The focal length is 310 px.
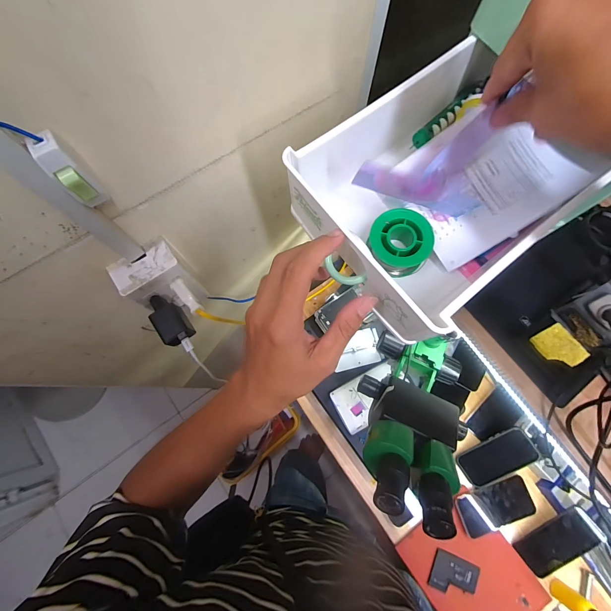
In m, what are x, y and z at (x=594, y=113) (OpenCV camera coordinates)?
(0.134, -0.089, 0.142)

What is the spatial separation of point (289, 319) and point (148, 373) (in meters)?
0.59

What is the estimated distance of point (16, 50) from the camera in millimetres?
163

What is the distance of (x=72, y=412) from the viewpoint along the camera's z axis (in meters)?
1.26

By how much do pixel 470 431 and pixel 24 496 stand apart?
1449 millimetres

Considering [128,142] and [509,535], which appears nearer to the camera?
[128,142]

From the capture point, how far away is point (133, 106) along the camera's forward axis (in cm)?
22.0

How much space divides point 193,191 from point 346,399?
520mm

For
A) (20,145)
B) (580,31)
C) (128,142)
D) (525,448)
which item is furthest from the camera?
(525,448)

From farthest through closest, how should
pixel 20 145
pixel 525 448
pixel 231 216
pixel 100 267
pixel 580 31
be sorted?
1. pixel 525 448
2. pixel 231 216
3. pixel 100 267
4. pixel 20 145
5. pixel 580 31

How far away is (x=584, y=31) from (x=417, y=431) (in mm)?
414

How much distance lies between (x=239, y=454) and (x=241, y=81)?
48.43 inches

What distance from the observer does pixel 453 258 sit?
27.2 centimetres

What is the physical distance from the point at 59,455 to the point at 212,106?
56.78 inches

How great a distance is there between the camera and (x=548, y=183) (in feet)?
0.85

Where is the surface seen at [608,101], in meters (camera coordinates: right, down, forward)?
(0.134, -0.090, 0.136)

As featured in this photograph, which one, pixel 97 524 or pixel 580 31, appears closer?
pixel 580 31

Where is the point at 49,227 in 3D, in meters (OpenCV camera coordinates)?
(-0.218, -0.066, 0.262)

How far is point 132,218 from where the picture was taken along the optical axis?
30.9cm

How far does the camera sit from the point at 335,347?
237mm

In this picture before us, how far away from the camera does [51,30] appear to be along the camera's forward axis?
0.547ft

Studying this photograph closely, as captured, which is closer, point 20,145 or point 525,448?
point 20,145

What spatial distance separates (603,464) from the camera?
39.6 centimetres
